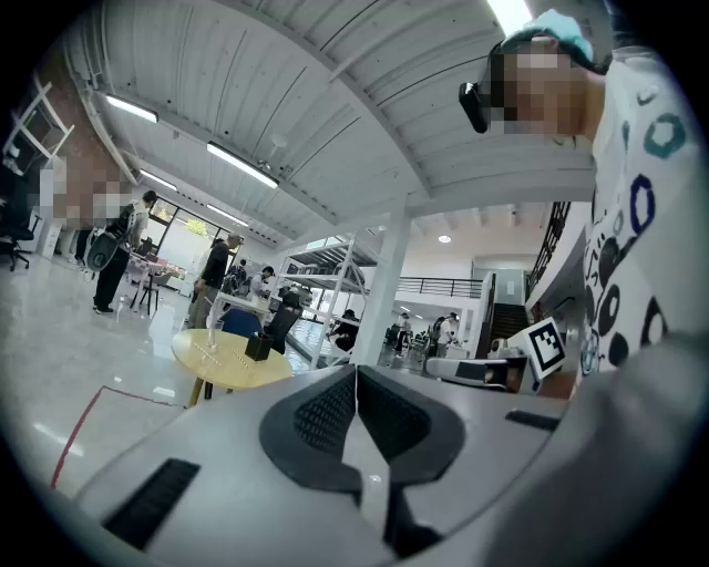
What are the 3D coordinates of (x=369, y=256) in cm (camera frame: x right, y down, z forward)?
(18.5, -33.7, 212.3)

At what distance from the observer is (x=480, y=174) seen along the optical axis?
1.516 m

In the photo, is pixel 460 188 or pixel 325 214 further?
pixel 325 214

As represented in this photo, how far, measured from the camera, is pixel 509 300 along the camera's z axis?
19.592 ft

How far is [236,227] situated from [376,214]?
514.8 cm

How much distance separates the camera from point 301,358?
9.563 ft

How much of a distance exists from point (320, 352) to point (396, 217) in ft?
6.603

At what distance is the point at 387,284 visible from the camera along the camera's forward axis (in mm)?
1970

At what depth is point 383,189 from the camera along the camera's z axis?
2352 millimetres

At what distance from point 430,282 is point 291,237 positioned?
21.083 ft

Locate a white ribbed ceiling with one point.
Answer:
(332, 100)

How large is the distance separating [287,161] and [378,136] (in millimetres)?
1477

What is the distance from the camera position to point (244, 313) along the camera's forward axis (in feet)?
4.512

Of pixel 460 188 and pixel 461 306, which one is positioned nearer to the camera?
pixel 460 188

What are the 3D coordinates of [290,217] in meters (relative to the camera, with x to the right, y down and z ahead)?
(-1.668, -1.689, 4.025)

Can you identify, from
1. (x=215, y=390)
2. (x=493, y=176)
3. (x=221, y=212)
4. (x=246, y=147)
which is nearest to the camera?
(x=215, y=390)

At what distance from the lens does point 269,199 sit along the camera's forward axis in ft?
11.090

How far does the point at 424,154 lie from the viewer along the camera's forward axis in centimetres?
157.1
